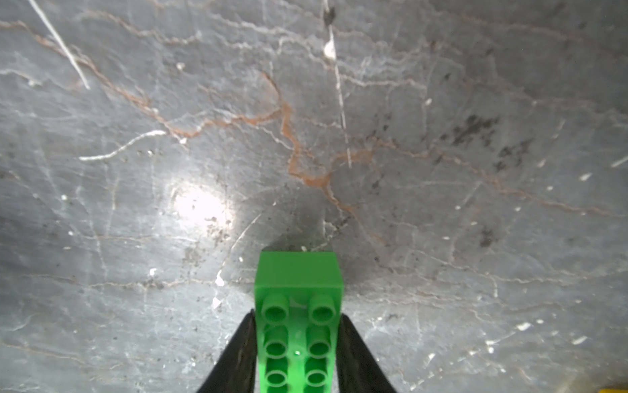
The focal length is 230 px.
Query: In three-dimensional space, how far apart are point (460, 355) and point (394, 300)? Answer in centimeters.
Result: 5.8 centimetres
Query: i need the depth for point (258, 205)
Answer in centimeters.
Result: 8.6 centimetres
Query: I'd like the distance from the camera to point (385, 10). Answer in centimeters.
Result: 6.7 centimetres
Query: What depth would a depth sensor at the camera report for point (210, 218)? Answer in centimeters.
Result: 8.6 centimetres
Query: Taking point (241, 230) as the closer one, how much farther is point (394, 300)? Answer in centimeters.
Result: 2.1 centimetres
